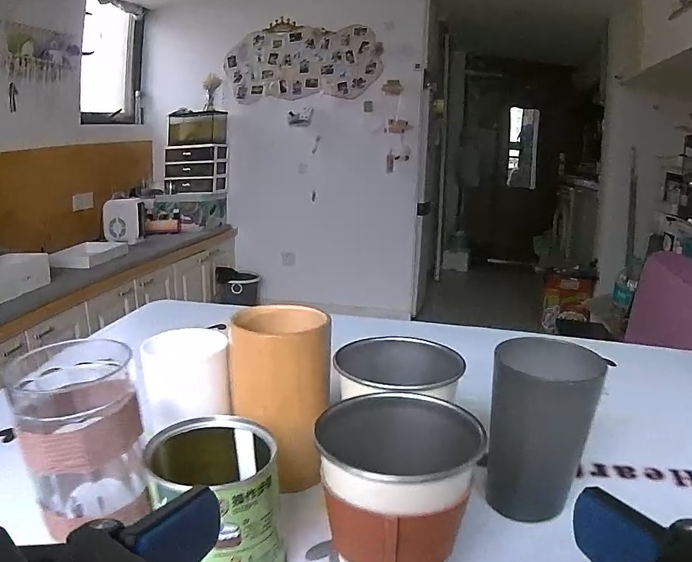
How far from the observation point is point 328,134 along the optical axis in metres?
2.918

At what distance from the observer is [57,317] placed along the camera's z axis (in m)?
1.684

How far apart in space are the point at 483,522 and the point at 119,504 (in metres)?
0.233

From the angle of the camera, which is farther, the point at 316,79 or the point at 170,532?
the point at 316,79

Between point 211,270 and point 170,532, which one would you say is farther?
point 211,270

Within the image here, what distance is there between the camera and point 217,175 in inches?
119.07

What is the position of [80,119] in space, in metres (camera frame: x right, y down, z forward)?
(-1.391, -0.889, 2.493)

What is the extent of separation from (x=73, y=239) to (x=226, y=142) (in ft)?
3.394

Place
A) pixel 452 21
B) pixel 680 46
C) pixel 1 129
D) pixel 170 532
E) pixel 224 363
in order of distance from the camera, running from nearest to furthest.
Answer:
pixel 170 532, pixel 224 363, pixel 680 46, pixel 1 129, pixel 452 21

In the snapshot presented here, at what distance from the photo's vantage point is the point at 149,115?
3.132 meters

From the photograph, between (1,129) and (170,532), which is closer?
(170,532)

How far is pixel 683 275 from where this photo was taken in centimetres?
118.1

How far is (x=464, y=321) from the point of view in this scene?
3056 millimetres

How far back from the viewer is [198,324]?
734 mm

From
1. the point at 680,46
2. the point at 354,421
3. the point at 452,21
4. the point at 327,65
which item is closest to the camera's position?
the point at 354,421

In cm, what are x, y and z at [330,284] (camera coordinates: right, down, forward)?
(-8.9, 2.0, 310.9)

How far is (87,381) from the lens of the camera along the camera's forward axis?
25.0cm

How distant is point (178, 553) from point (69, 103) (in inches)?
112.59

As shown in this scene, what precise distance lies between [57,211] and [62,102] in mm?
553

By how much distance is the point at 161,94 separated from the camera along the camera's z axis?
10.138 ft

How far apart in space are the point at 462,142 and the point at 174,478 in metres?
4.372

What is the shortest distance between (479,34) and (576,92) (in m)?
1.056

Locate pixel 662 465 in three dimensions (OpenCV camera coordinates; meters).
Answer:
(0.269, 0.150, 0.380)
